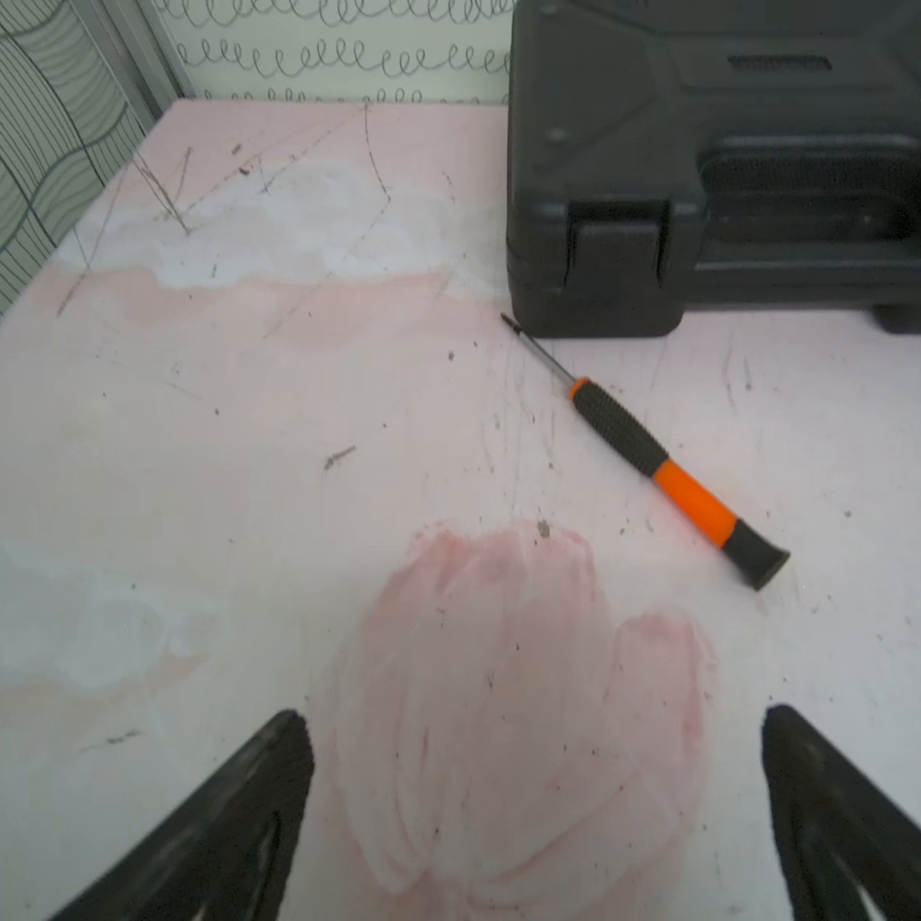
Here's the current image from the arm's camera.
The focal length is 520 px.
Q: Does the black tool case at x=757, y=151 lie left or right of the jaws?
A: right
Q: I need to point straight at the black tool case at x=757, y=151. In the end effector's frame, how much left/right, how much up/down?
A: right 0.084 m, up 0.093 m
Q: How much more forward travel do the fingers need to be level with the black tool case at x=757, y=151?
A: 0.158 m
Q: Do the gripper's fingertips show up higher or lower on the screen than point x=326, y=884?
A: higher
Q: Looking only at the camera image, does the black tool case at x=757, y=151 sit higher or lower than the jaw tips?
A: higher
